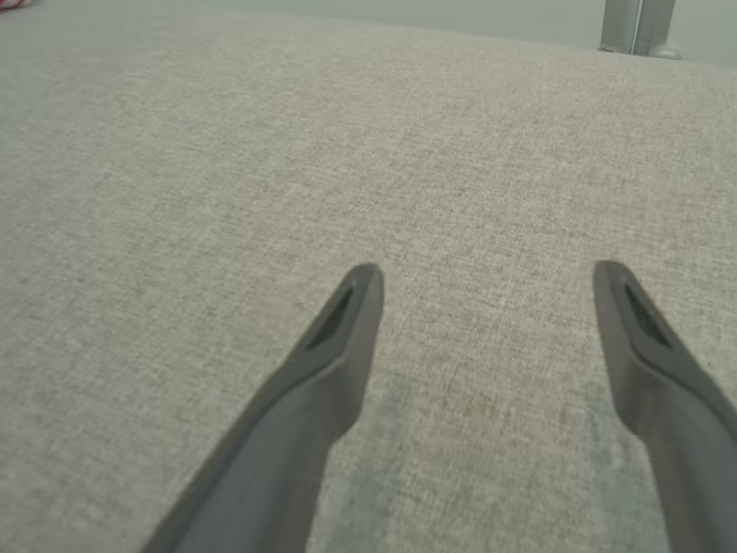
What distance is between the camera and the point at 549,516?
10.6 cm

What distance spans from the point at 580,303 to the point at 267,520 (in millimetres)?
102

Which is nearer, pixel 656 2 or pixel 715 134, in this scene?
pixel 715 134

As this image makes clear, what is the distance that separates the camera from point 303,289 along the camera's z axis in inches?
6.26

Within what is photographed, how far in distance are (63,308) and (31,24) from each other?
12.35 inches

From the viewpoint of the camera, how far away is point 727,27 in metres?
0.480

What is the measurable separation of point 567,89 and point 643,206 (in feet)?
0.311

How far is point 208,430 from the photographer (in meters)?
0.134

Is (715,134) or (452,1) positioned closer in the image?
(715,134)

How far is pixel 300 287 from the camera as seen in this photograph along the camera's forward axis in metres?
0.160

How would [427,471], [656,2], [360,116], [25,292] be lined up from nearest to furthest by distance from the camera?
1. [427,471]
2. [25,292]
3. [360,116]
4. [656,2]

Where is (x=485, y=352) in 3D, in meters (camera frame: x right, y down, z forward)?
(0.030, 0.019, 0.133)

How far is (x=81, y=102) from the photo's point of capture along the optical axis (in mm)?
271

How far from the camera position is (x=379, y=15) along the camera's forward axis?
0.663m

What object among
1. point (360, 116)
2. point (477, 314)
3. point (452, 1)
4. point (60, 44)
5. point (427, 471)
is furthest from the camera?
point (452, 1)

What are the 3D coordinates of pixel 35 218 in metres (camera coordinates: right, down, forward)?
(-0.115, -0.021, 0.205)

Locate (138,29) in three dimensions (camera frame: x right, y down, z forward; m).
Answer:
(-0.143, -0.155, 0.348)

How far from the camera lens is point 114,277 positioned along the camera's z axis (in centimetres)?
17.7

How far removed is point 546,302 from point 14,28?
415 mm

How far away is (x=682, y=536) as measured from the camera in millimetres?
62

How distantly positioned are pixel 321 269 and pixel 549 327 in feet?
0.226

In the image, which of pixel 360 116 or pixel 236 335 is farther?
pixel 360 116

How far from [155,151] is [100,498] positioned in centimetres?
14.1
